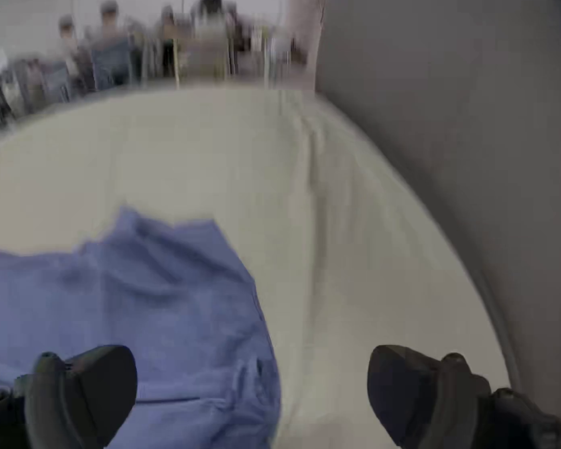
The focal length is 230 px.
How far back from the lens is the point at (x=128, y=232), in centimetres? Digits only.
27.4
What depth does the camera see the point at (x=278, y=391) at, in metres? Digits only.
0.176
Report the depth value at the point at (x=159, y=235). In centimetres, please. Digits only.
28.4
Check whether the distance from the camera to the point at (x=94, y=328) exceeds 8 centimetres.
yep
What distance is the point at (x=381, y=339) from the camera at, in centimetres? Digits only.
22.7
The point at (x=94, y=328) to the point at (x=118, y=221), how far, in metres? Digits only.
0.172
